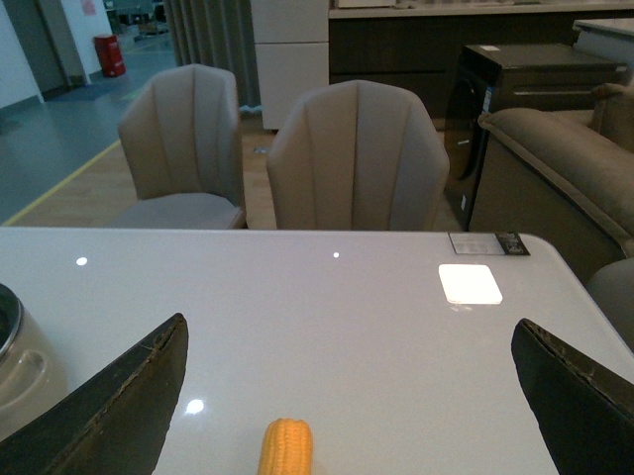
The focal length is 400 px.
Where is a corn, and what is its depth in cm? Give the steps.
Location: (285, 448)
Edge pixels: (262, 446), (312, 446)
Apparent size = 312 − 262 = 50 px
Physical size ≈ 4.8 cm
Distance from the camera = focal length × physical size / apparent size = 400 × 4.8 / 50 = 38.4 cm
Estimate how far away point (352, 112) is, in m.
1.004
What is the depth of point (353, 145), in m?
1.026
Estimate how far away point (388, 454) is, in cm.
41.9
